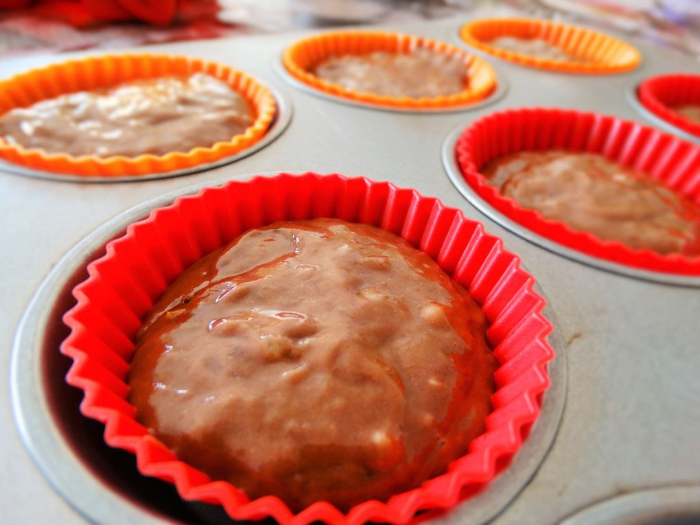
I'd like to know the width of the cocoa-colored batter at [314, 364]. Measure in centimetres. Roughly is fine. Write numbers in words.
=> six centimetres
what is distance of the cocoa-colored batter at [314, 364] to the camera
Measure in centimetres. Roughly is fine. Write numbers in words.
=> eleven centimetres
